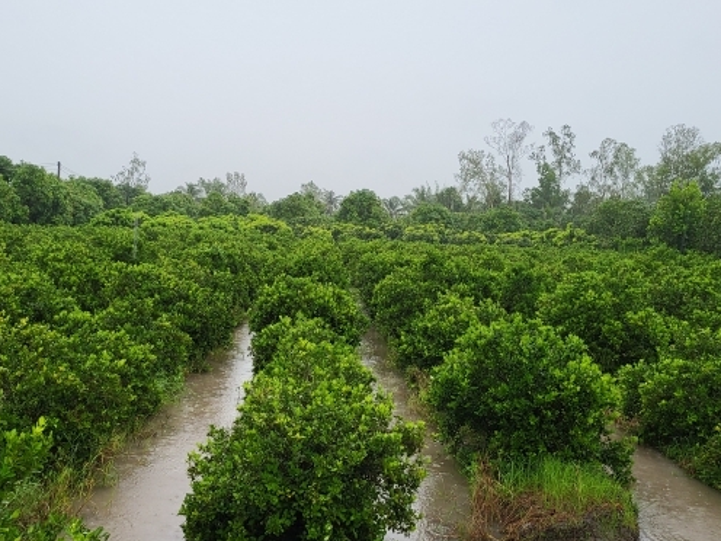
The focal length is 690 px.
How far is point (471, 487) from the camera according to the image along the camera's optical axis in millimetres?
7698

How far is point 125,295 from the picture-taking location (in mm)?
12326

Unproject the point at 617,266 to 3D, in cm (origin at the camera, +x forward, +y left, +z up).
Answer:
(1821, -666, 11)

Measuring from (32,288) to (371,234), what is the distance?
40.8m

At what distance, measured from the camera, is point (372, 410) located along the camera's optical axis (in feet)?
20.3

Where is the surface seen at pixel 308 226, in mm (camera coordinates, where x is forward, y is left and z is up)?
(52552, 4008, 3430)

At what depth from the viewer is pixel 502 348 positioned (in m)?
7.95

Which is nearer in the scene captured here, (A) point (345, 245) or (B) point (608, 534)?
(B) point (608, 534)

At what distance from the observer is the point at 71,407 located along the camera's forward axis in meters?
7.43

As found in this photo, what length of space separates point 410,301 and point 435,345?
11.0 feet

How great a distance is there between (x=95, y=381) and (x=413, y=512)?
12.5ft

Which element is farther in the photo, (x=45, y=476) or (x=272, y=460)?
(x=45, y=476)

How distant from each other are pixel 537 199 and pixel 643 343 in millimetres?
63353

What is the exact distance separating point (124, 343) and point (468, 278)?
9.07m

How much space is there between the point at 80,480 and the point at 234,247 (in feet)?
51.0

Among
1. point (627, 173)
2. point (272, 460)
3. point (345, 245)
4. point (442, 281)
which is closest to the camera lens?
point (272, 460)

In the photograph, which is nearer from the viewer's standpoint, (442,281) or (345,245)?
(442,281)

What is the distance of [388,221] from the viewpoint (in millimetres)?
55675

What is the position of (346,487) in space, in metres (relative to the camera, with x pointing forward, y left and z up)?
(5.81, 0.12, -1.81)

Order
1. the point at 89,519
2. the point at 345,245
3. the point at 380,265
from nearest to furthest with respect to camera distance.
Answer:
the point at 89,519, the point at 380,265, the point at 345,245

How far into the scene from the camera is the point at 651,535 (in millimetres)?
7258

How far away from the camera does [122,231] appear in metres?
27.3

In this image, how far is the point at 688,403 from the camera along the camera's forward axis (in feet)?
29.8
